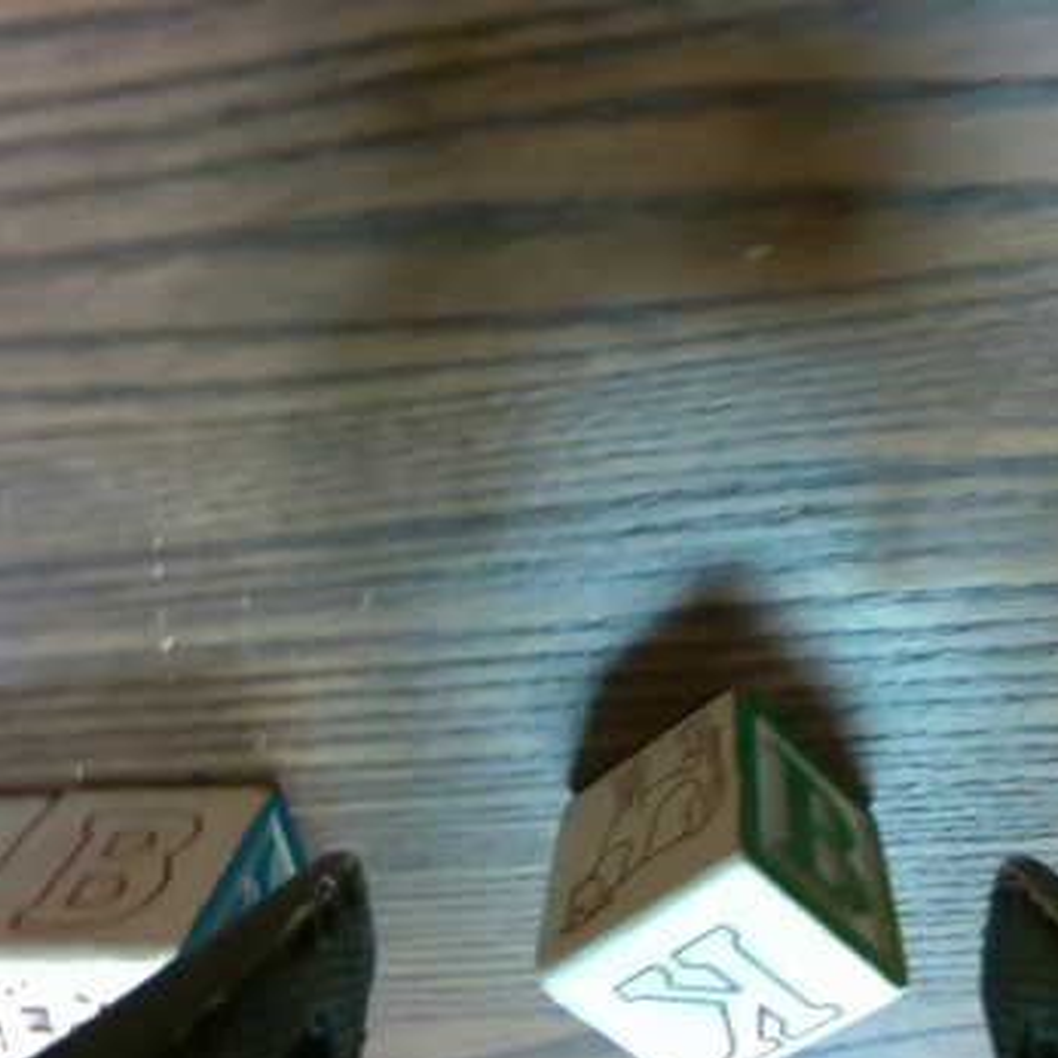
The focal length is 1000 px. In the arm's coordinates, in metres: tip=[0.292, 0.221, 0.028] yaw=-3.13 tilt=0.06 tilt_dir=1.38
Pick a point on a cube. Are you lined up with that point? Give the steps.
Cube: at (720, 931)
Spot straight below the gripper: (673, 810)
Error right in the image ≈ 0.005 m
Error up in the image ≈ -0.009 m
Image right, in the arm's axes = (cos(yaw), sin(yaw)) = (cos(-3.13), sin(-3.13)) = (-1.000, -0.012)
Image up, in the arm's axes = (-sin(yaw), cos(yaw)) = (0.012, -1.000)
Move = error right * image right + error up * image up = 0.005 * (-1.000, -0.012) + (-0.009) * (0.012, -1.000) = (-0.005, 0.009) m
Goal = tip + move = (0.292, 0.221) + (-0.005, 0.009) = (0.287, 0.230) m
Distance to move = sqrt((-0.005)^2 + 0.009^2) = 0.010 m
Lined up (within 0.02 m)? 0.010 < 0.02, so yes
